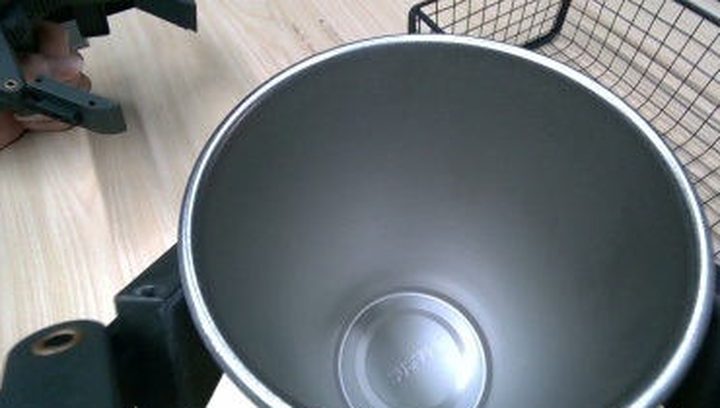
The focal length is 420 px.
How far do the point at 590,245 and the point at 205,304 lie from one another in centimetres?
7.4

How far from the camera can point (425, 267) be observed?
0.427 feet

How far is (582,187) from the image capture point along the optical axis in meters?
0.085

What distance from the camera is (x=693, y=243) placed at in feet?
0.207

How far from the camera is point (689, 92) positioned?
30.3 centimetres

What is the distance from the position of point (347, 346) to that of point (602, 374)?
0.232ft

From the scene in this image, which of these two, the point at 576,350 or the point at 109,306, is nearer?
the point at 576,350

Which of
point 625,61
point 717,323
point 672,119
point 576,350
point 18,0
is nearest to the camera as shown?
point 717,323

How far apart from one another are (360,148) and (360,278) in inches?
1.75

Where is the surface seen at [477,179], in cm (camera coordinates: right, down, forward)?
(2.9, -0.6, 10.3)

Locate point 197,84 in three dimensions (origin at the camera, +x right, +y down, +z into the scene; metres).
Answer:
(-0.131, -0.097, 0.346)

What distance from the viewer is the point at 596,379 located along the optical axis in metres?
0.071

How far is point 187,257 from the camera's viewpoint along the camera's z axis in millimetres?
66

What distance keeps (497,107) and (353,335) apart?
0.077 m

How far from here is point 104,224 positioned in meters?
0.280

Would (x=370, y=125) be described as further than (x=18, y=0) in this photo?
No

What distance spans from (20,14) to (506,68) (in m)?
0.278

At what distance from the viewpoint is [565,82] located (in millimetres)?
80

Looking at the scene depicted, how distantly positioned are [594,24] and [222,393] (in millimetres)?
392

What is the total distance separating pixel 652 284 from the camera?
6.9 centimetres

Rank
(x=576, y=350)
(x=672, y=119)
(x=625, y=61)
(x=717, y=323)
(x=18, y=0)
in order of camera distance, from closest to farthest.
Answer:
(x=717, y=323), (x=576, y=350), (x=18, y=0), (x=672, y=119), (x=625, y=61)

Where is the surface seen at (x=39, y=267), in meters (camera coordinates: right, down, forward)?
(-0.195, 0.039, 0.266)

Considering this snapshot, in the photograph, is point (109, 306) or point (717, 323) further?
point (109, 306)
